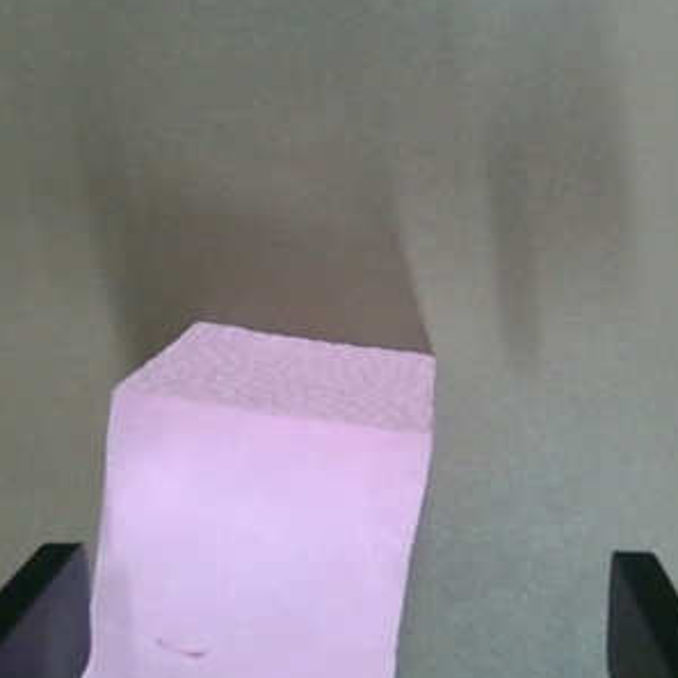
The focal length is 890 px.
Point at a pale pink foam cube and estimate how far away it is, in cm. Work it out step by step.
Location: (268, 560)
Opposite edges: (104, 506), (411, 552)
Apparent size = √((411 - 104)² + (552 - 506)²) = 310 px
Actual size ≈ 5.8 cm
Depth = focal length × actual size / apparent size = 890 × 5.8 / 310 = 16.7 cm
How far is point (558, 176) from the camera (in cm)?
20.8
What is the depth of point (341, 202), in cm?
21.1
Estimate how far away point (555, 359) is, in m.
0.214
